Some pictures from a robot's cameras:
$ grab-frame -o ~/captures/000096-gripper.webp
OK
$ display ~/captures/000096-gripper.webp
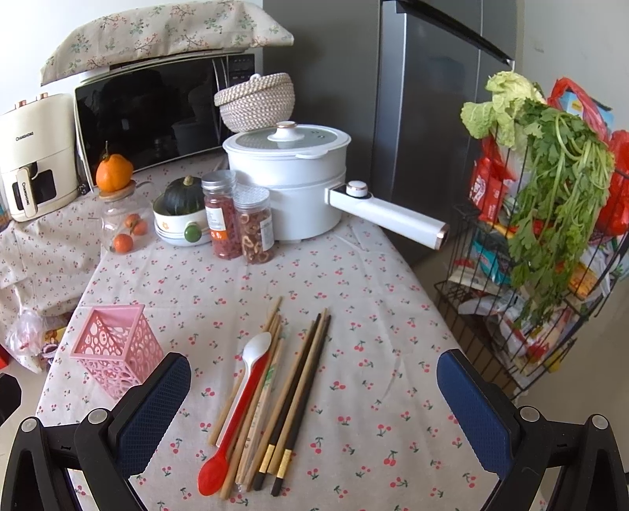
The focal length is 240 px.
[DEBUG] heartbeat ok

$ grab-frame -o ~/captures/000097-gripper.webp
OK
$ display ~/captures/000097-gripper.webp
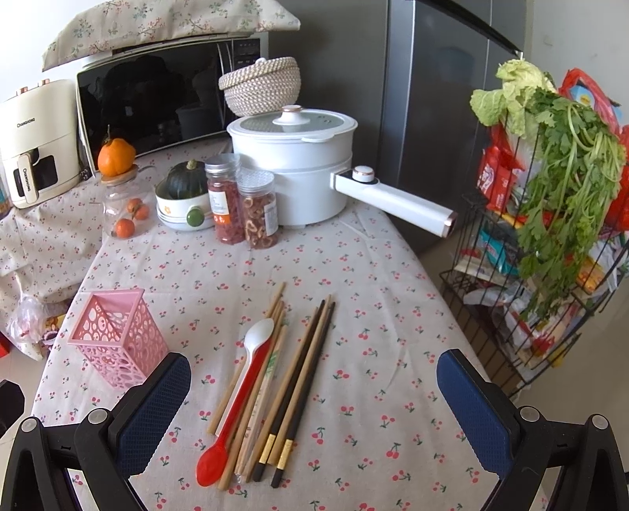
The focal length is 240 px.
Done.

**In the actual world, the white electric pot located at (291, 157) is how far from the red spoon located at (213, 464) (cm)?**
41.4 centimeters

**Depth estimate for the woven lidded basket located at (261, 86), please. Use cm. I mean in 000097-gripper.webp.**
46.6 centimeters

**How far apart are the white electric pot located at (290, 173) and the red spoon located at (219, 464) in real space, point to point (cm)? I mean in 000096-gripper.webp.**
40.4 centimeters

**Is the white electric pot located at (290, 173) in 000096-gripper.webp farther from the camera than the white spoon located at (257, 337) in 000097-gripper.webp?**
Yes

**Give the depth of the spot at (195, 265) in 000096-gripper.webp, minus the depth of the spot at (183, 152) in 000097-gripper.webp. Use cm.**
-16.9 centimeters

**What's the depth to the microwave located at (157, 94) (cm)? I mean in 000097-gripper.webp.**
49.6 centimeters

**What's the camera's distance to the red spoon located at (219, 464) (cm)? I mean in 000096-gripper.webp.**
21.8 centimeters

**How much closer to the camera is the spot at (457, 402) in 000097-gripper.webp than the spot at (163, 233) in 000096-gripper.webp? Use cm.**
41.2 centimeters

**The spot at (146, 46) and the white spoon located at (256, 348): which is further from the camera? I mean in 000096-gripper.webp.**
The spot at (146, 46)

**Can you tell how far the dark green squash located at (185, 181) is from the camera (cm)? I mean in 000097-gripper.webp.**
48.2 centimeters

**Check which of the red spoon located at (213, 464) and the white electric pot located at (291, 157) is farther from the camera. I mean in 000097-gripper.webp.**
The white electric pot

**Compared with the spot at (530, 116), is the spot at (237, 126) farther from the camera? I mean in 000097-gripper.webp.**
Yes

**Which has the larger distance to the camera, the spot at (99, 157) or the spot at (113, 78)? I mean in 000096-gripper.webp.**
The spot at (99, 157)

